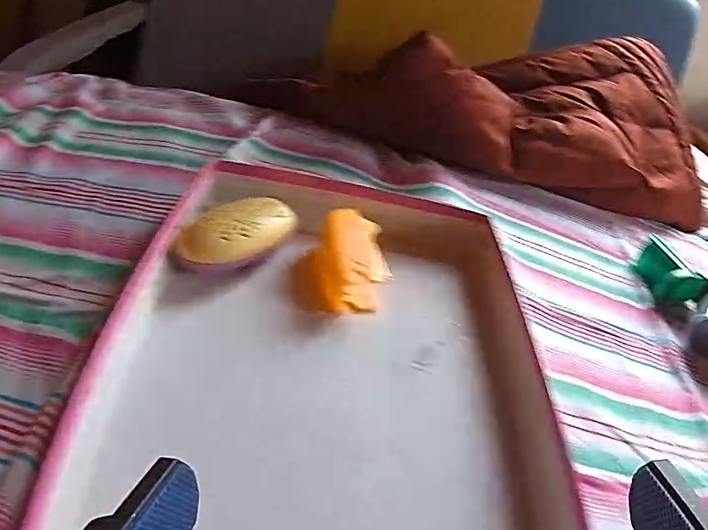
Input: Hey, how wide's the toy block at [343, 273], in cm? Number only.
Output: 3.8
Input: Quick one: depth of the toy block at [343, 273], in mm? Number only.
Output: 259
